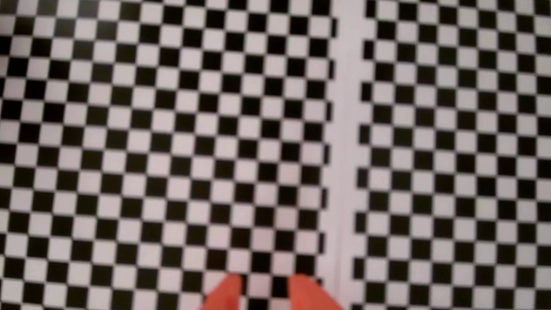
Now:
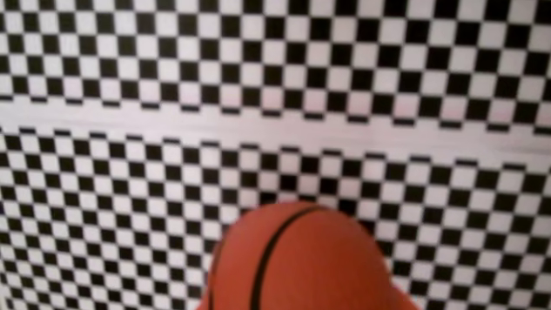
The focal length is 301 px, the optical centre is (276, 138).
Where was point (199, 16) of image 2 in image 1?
out of view
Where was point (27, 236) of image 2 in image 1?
out of view
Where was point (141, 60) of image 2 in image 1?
out of view
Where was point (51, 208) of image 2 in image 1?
out of view
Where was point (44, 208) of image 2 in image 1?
out of view
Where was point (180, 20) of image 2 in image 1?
out of view
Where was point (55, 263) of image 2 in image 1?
out of view
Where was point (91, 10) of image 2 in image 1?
out of view
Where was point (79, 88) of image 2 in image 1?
out of view
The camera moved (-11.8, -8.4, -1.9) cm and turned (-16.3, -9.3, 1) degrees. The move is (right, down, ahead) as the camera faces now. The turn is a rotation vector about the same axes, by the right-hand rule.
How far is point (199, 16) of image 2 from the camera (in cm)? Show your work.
Match in image 1: out of view, so can't triangulate
Depth ≈ 10.3 cm
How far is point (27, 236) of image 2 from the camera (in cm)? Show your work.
Match in image 1: out of view, so can't triangulate
Depth ≈ 13.6 cm
